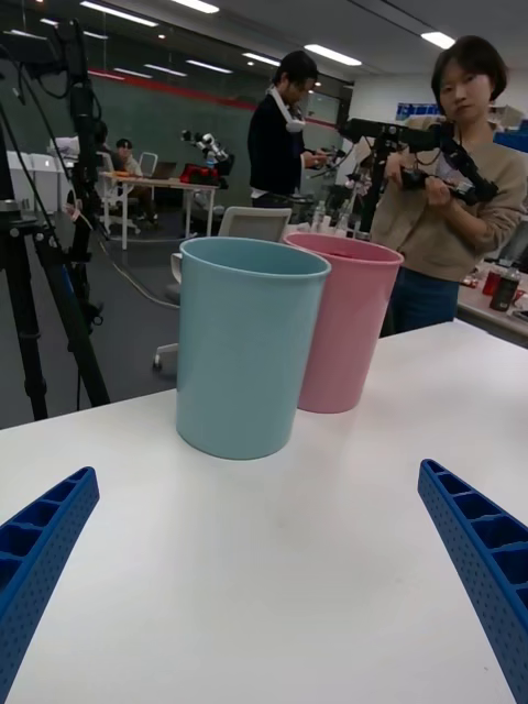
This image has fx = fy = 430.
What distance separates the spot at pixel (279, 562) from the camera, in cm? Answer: 36.6
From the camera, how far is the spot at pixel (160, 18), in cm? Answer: 468.0
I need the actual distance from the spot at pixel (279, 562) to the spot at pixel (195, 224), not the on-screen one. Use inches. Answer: 200.6
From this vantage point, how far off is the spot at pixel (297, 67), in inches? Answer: 82.5
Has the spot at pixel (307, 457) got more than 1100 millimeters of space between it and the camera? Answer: no
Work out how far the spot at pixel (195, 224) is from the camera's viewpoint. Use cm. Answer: 509.9
